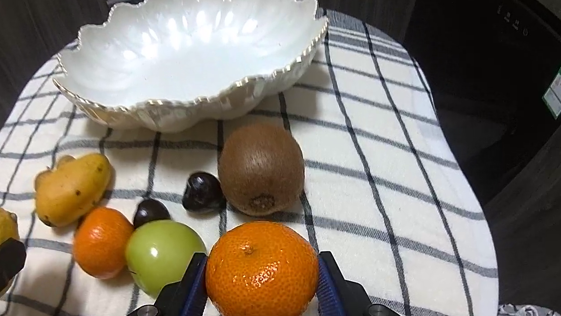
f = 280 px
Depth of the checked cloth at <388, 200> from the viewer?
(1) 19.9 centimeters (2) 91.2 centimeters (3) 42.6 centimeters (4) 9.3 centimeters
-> (1) 19.9 centimeters
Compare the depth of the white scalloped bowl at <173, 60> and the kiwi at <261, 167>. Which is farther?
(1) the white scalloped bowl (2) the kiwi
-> (1) the white scalloped bowl
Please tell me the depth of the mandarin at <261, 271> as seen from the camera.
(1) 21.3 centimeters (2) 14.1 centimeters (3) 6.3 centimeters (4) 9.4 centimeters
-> (4) 9.4 centimeters
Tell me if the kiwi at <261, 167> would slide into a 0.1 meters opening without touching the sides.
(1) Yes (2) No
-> (1) Yes
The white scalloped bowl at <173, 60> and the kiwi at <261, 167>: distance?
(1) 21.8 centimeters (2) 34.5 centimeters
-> (1) 21.8 centimeters
